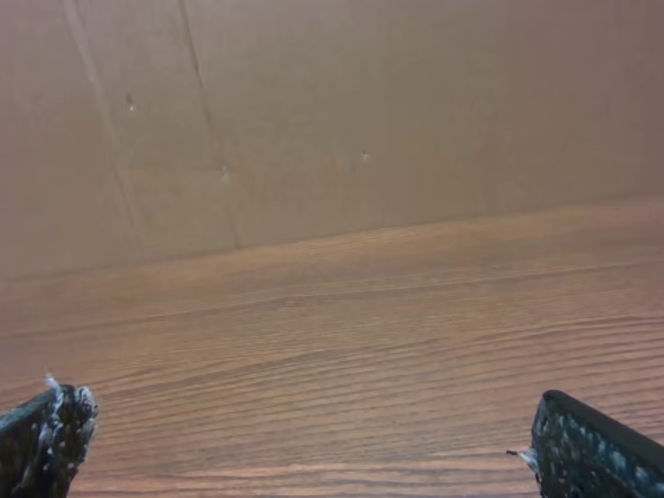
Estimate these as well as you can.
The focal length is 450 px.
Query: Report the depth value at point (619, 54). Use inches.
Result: About 21.6 inches.
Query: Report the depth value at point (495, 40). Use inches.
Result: About 21.4 inches.
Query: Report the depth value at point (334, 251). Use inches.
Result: About 23.8 inches.
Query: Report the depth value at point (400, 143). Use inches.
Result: About 23.5 inches.
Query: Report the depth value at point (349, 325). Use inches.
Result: About 17.5 inches.
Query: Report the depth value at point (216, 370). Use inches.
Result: About 16.2 inches.
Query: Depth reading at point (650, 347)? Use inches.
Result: About 14.1 inches.
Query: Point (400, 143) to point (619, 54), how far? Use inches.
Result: About 11.0 inches.
